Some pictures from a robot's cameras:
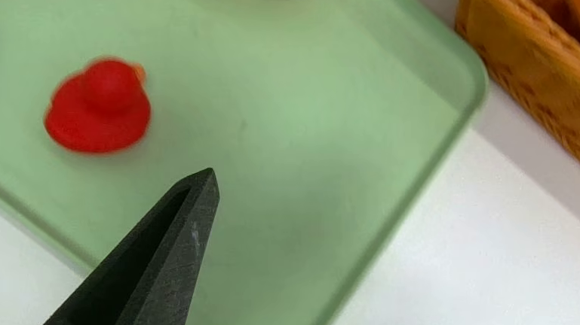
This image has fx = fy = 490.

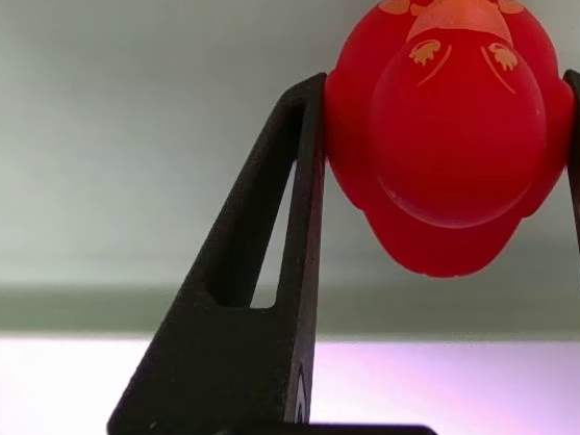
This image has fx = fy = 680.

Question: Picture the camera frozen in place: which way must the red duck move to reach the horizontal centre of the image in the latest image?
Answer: Left.

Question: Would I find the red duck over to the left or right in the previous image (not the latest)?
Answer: Left.

